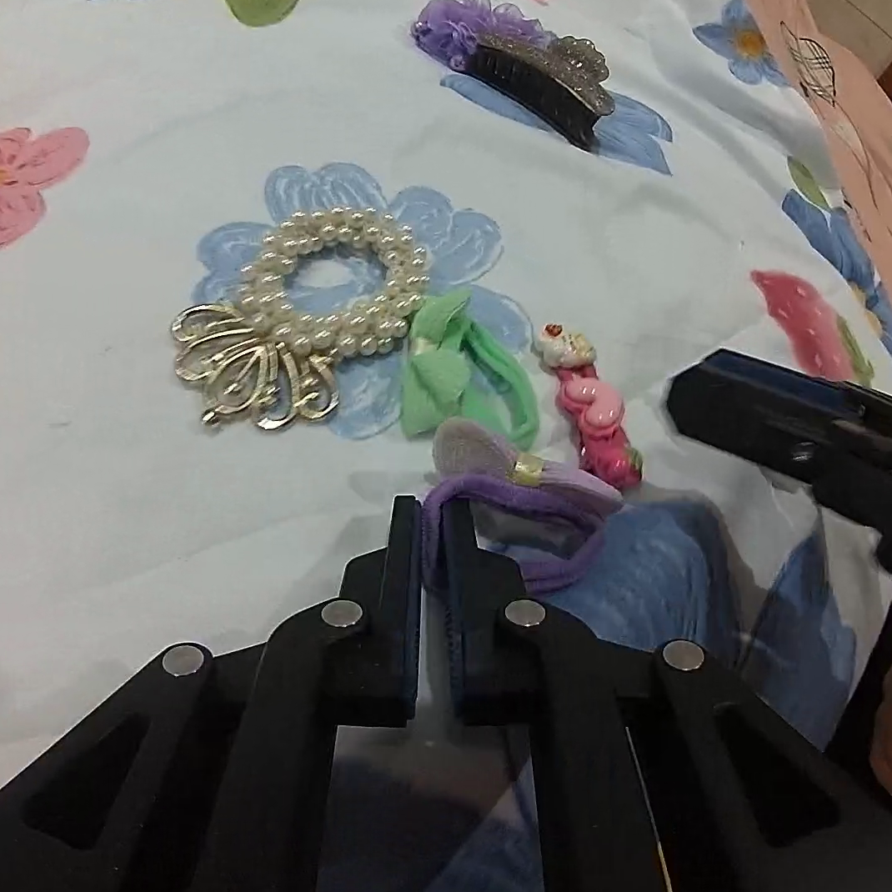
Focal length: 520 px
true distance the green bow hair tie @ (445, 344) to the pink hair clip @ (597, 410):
5 cm
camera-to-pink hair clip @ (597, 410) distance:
15 cm
